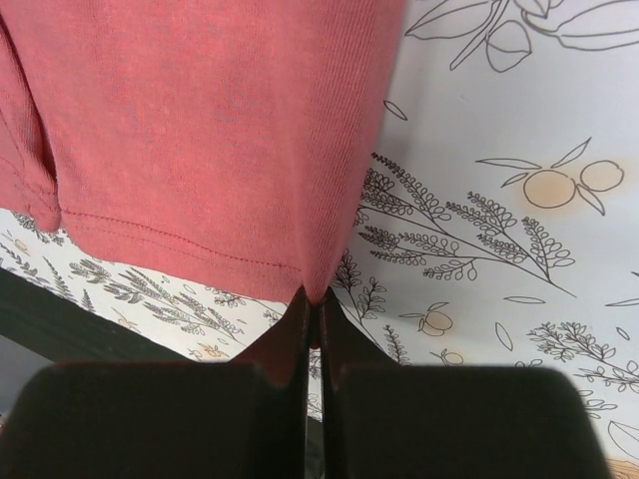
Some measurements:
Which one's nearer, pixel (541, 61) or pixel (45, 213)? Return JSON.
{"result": "pixel (541, 61)"}
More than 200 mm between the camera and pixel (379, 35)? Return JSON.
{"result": false}
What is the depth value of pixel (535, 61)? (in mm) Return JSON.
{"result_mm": 82}
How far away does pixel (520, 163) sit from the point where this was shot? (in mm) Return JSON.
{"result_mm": 95}
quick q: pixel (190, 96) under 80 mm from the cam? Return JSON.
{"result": false}
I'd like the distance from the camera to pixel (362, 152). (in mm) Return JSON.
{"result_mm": 104}
